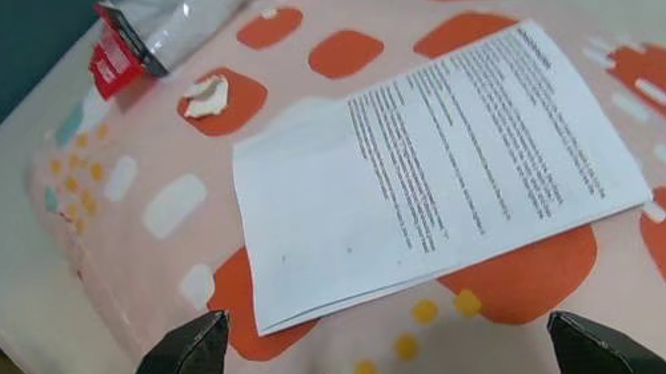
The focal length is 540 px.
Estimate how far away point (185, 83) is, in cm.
36.1
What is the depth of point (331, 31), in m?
0.332
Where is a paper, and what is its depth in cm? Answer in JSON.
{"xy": [484, 152], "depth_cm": 23.0}
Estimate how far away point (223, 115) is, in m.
0.323
